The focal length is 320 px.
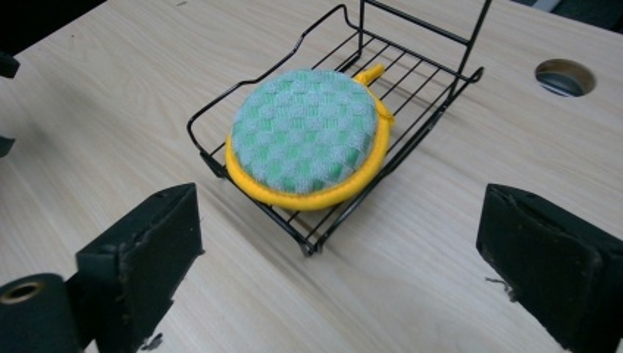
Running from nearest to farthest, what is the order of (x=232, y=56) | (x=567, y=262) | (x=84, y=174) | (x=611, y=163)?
(x=567, y=262)
(x=611, y=163)
(x=84, y=174)
(x=232, y=56)

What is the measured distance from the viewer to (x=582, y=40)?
0.317m

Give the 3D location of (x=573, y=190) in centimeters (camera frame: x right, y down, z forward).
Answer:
(20.1, 1.0, 24.1)

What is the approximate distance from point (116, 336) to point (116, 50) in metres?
0.438

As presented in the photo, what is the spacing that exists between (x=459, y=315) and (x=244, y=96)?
0.886ft

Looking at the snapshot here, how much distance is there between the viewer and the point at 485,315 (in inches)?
8.10

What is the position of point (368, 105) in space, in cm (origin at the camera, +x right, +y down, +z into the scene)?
(4.1, -5.1, 22.5)

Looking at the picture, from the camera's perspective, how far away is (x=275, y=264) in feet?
0.785

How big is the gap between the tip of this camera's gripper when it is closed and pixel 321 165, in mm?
94

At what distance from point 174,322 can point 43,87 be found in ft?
1.125

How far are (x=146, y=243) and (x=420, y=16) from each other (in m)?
0.390

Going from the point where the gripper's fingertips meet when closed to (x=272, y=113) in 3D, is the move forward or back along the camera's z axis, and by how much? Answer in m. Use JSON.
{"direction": "forward", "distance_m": 0.116}

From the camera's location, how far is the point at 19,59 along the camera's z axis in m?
0.413

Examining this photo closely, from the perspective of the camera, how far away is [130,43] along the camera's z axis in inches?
15.88

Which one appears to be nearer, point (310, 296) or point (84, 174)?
point (310, 296)

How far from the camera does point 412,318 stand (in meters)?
0.210

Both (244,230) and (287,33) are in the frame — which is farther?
(287,33)

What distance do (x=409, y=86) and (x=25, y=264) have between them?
376 mm

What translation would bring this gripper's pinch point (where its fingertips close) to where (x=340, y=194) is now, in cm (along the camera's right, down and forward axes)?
(1.0, 0.3, 9.5)

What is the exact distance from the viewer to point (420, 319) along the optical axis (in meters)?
0.209

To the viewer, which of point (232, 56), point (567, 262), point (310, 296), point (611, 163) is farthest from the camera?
point (232, 56)

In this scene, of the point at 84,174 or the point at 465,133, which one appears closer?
the point at 465,133

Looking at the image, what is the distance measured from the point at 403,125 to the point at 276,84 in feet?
0.402

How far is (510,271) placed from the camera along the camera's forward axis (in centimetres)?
8.1

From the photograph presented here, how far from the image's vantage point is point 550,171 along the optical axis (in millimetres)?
251

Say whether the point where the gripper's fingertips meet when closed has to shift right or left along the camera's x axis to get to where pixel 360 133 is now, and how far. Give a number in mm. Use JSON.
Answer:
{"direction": "right", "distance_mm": 25}

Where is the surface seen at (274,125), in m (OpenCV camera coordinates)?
(-0.025, -0.036, 0.224)
